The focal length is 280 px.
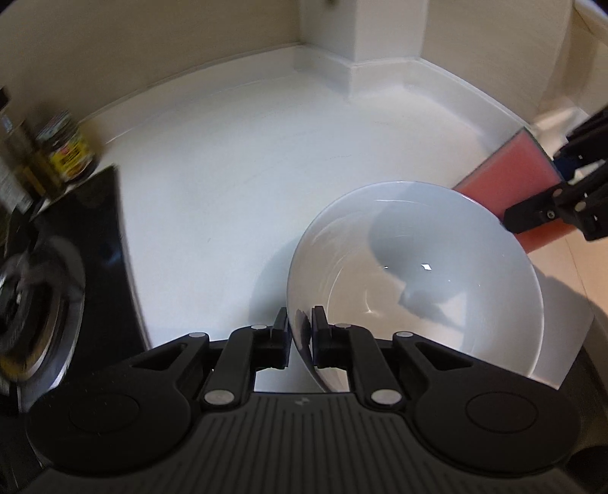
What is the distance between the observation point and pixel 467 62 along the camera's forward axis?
1.042 ft

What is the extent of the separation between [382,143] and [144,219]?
0.289 metres

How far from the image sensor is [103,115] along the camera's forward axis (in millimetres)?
323

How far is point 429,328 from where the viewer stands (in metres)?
0.193

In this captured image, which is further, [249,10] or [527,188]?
[249,10]

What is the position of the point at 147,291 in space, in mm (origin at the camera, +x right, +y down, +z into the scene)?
(-141, 38, 223)

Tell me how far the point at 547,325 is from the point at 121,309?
390mm

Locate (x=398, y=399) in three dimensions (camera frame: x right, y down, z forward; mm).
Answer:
(22, 36, 59)

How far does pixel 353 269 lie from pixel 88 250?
10.65 inches

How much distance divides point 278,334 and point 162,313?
0.509ft

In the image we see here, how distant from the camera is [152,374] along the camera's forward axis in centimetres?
6.5

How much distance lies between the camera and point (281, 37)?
0.397m

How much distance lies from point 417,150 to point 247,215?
0.727 feet

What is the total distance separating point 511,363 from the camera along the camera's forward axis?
5.19 inches

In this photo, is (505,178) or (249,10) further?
(249,10)

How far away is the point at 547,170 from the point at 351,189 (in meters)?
0.191

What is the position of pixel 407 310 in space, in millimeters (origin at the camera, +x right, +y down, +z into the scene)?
(74, 46, 202)

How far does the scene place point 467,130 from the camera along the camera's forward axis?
0.357 metres

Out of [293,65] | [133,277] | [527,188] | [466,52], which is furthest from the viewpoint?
[293,65]

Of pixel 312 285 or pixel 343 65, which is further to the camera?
pixel 343 65

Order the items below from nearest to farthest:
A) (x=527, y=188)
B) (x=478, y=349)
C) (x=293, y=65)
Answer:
(x=527, y=188)
(x=478, y=349)
(x=293, y=65)

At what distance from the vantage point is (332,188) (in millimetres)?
286

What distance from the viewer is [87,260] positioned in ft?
0.768
